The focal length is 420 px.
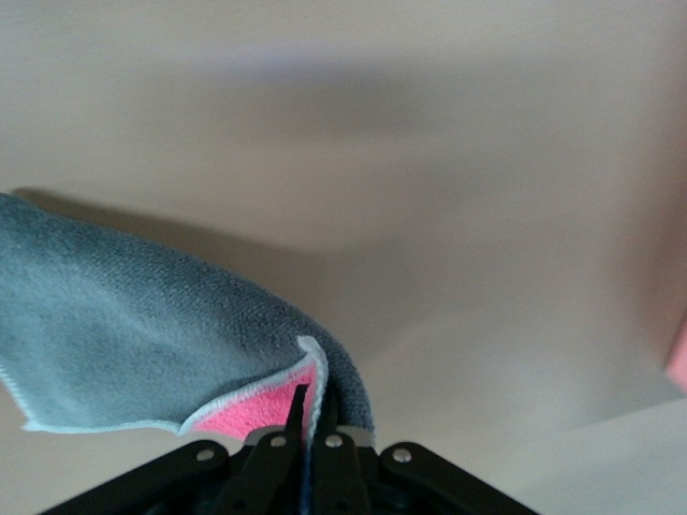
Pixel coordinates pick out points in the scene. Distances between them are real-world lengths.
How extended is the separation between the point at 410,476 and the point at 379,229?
138 mm

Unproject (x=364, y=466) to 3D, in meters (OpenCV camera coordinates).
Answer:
(0.005, 0.056, 0.112)

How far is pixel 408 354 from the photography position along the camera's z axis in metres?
0.267

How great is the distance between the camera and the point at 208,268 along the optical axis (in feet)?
0.600

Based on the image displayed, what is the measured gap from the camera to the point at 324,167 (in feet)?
0.649

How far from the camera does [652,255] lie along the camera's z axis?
11.24 inches

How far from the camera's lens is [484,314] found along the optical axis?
26.9cm

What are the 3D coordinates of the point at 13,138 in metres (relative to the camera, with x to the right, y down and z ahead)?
(-0.130, -0.047, 0.160)

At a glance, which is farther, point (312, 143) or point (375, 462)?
point (312, 143)

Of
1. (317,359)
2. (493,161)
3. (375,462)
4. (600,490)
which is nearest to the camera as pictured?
(375,462)

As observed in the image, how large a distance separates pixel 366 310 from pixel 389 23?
147 millimetres

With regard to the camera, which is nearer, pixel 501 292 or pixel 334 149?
pixel 334 149

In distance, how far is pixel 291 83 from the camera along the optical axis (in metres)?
0.177

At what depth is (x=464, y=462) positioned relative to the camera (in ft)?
1.115

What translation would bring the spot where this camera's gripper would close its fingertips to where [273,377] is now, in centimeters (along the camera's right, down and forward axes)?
(-2.3, -0.6, 2.6)

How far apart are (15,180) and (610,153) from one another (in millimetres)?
296

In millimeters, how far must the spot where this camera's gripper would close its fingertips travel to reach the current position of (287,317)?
40

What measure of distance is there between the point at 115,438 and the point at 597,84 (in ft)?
1.079

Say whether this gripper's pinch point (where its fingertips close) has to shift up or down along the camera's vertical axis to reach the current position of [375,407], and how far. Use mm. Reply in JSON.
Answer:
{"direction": "down", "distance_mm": 41}

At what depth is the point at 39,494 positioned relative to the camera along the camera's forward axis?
242mm

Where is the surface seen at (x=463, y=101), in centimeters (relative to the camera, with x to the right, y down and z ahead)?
(5.7, -7.7, 20.1)

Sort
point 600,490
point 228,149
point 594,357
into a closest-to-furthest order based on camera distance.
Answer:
1. point 228,149
2. point 594,357
3. point 600,490

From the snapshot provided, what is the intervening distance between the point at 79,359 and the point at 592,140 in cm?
29.0

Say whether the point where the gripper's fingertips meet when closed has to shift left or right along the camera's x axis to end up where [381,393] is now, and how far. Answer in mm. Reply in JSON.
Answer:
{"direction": "right", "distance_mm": 34}

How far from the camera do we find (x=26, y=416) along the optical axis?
21.5 centimetres

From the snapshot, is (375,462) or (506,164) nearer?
(375,462)

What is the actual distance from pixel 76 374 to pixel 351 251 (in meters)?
0.148
